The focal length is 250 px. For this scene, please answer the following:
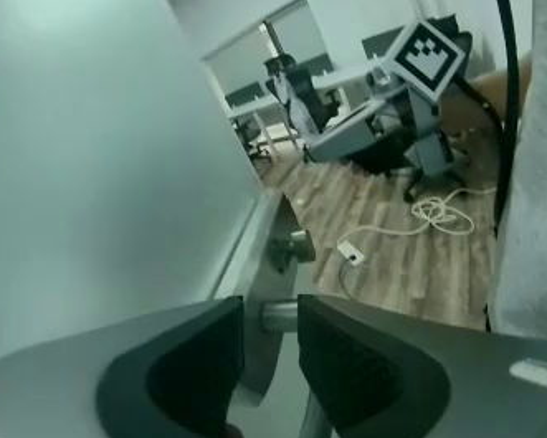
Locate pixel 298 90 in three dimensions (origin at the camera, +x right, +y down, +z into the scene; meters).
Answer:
(0.238, -1.203, 2.102)

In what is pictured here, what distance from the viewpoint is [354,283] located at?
4.338 ft

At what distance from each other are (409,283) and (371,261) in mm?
257

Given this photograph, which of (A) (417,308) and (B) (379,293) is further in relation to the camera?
(B) (379,293)

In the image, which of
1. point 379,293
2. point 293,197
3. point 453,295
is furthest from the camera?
point 293,197

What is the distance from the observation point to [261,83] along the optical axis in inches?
124.63

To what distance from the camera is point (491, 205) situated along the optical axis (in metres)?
1.210

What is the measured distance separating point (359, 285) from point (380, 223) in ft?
1.548

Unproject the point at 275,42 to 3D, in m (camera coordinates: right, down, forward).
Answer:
(0.027, -2.295, 2.710)

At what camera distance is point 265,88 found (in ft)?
10.375

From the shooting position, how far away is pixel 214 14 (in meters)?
2.695

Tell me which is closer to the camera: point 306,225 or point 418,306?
point 418,306

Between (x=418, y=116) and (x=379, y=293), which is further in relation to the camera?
(x=379, y=293)

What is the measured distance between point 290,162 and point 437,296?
2.209 metres

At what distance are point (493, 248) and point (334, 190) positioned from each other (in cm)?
125.5

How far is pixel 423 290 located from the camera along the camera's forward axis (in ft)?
3.630

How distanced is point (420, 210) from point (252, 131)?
7.524ft

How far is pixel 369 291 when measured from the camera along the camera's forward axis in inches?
49.13

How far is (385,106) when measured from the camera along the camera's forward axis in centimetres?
23.6

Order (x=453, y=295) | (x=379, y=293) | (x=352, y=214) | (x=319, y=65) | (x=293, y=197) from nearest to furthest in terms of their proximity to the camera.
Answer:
(x=453, y=295) < (x=379, y=293) < (x=352, y=214) < (x=293, y=197) < (x=319, y=65)

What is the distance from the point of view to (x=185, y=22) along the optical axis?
9.699 ft

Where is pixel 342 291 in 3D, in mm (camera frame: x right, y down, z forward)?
(372, 400, 1320)

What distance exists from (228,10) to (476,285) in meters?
3.837
